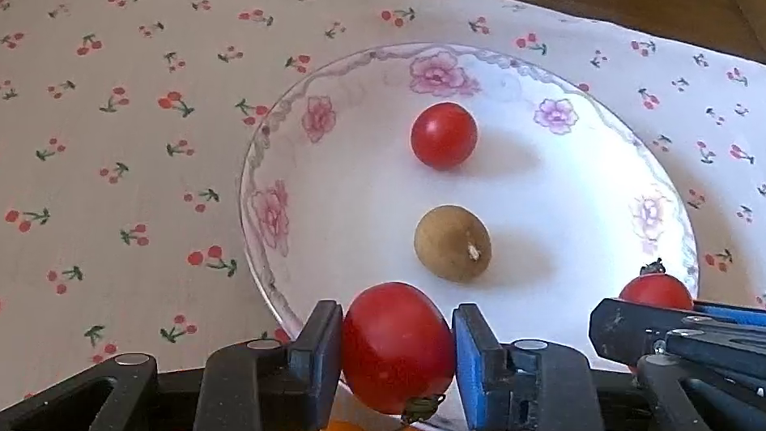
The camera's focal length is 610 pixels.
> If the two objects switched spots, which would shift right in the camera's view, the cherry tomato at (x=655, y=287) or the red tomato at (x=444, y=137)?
The red tomato
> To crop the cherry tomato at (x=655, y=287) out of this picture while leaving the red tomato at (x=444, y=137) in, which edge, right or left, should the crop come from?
Right
